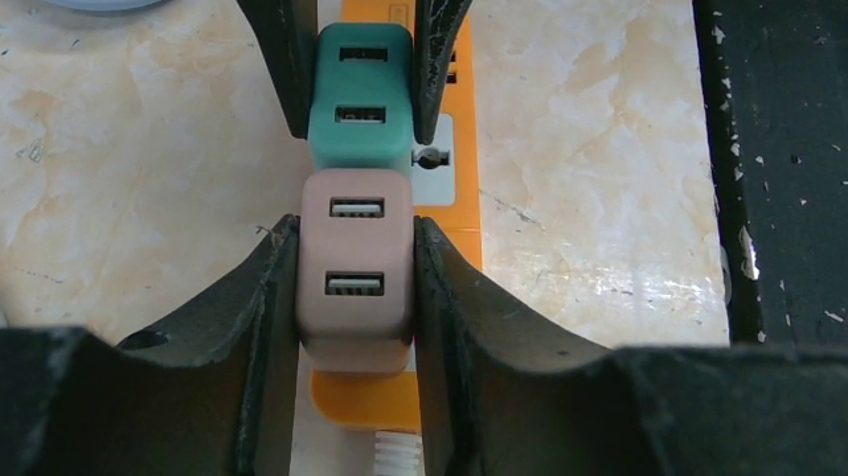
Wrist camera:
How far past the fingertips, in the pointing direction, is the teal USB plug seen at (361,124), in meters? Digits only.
0.014
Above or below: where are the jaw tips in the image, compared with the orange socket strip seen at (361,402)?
above
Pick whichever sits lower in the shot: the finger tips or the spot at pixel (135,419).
the spot at pixel (135,419)
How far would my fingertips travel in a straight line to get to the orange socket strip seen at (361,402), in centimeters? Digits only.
4.5
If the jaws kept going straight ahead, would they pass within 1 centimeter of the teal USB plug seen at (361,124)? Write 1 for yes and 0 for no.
0
